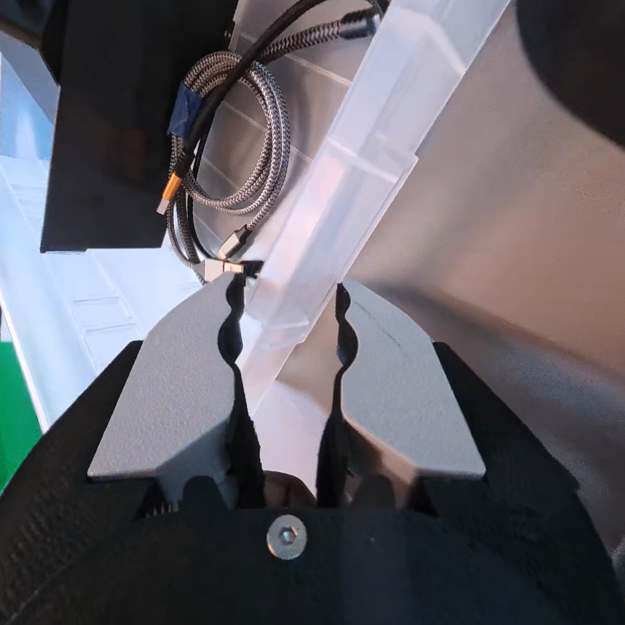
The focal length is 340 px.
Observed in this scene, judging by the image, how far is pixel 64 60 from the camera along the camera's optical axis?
0.430ft

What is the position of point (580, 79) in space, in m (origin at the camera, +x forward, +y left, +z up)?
(0.092, -0.070, 0.061)

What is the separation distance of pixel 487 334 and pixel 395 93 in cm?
8.3

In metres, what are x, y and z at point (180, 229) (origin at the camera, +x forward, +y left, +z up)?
(0.198, 0.080, 0.050)

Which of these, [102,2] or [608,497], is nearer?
[608,497]

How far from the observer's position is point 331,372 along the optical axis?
163 mm

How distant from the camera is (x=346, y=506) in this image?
154 millimetres

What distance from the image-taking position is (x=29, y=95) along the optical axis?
23.3 centimetres

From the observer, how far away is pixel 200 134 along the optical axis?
172 millimetres

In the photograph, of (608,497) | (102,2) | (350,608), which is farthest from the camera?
(102,2)

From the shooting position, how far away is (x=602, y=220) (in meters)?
0.10

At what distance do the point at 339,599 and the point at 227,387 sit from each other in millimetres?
45

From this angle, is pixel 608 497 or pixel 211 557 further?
pixel 608 497

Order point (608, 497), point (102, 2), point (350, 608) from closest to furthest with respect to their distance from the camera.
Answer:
point (350, 608)
point (608, 497)
point (102, 2)

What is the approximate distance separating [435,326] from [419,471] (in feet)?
0.26

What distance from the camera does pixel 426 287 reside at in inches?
5.25

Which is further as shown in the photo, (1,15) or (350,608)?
(1,15)

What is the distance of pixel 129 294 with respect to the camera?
218 mm

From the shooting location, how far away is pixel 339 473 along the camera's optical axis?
0.516 ft

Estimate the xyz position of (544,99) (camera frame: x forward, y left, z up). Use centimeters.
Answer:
(10.6, -7.0, 6.5)

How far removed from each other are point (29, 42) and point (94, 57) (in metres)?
0.03

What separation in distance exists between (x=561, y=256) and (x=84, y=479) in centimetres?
13.5

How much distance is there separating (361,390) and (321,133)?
124mm
